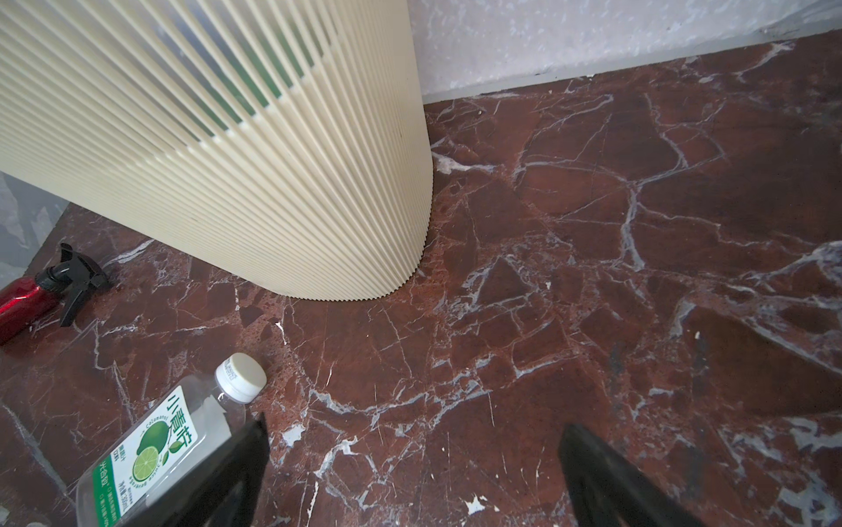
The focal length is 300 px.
If the robot picked up the labelled bottle located at (x=180, y=432) and carried it over to the cream slatted plastic bin located at (x=226, y=123), would it move up or down in the image?
[a] down
[b] up
Answer: [b] up
If we want the gripper closer to the labelled bottle located at (x=180, y=432), do we nudge it right or left?
[a] left
[b] right
Answer: [a] left
What lateral direction in this image must the cream slatted plastic bin located at (x=226, y=123) travel to become aligned with the gripper?
[a] right
[b] left
Answer: [a] right
to bring the cream slatted plastic bin located at (x=226, y=123) to the labelled bottle located at (x=180, y=432), closer to camera or farther from camera?
[a] closer
[b] farther
Answer: [b] farther
